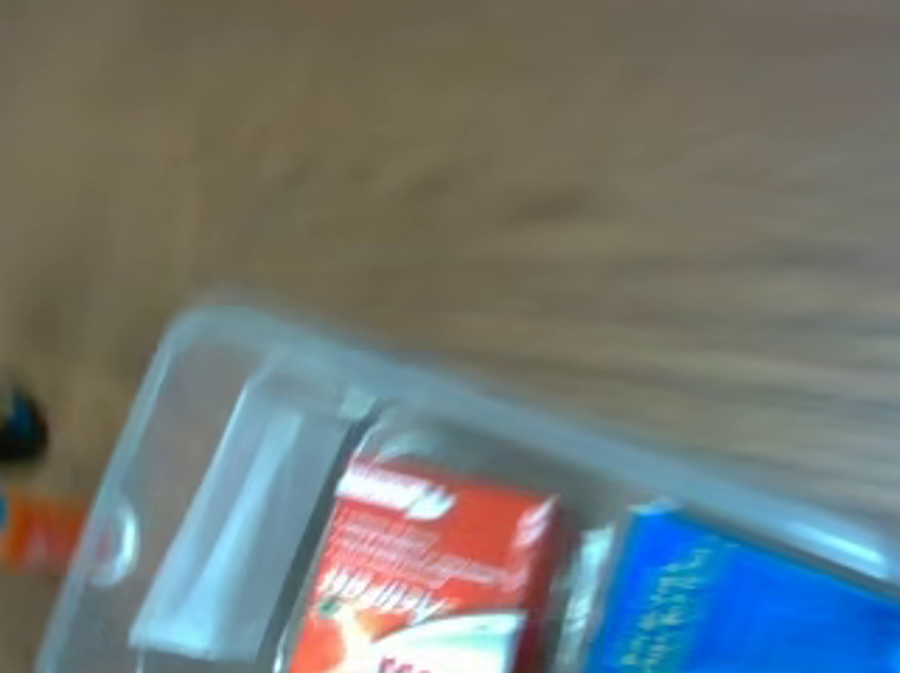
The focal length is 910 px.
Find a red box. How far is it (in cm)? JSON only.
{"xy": [421, 629], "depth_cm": 25.3}
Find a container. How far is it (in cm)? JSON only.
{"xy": [270, 396], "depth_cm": 34.5}
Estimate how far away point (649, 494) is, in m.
0.264
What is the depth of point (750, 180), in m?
0.264
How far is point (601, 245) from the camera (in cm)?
28.5
